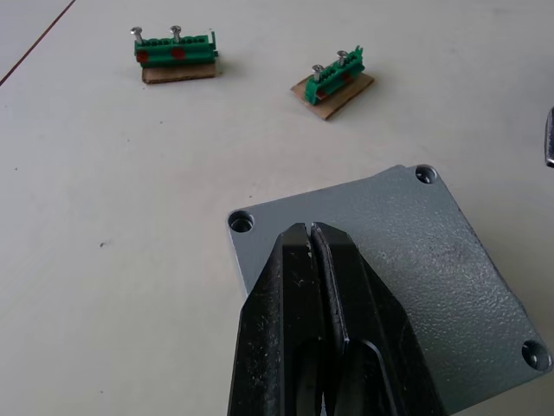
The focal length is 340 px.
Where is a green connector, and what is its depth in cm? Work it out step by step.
Position in the image: (335, 75)
Endpoints: (328, 66), (341, 85)
Apparent size = sqrt((341 - 328)^2 + (85 - 66)^2) = 23 px
True size: about 1.4 cm
Distance from the camera = focal length * true size / apparent size = 340 * 1.4 / 23 = 20.7 cm
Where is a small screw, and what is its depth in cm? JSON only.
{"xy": [135, 30], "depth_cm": 19.2}
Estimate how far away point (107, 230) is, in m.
0.16
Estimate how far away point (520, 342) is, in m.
0.10
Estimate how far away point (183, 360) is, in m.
0.14
